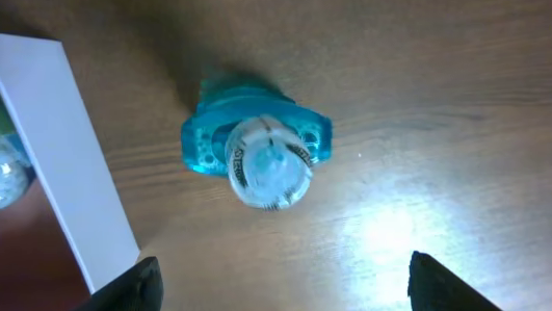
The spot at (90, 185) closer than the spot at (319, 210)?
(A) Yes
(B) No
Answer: A
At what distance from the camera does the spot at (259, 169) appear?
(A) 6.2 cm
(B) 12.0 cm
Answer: B
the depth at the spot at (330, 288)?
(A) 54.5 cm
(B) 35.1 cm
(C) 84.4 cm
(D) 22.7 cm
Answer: B
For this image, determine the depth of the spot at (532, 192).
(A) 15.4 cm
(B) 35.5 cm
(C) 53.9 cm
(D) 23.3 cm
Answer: B
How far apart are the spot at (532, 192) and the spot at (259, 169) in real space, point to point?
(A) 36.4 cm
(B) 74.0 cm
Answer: A
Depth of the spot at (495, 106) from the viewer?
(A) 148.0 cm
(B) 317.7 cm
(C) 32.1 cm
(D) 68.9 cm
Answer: C
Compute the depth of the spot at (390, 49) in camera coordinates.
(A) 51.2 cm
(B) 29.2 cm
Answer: B
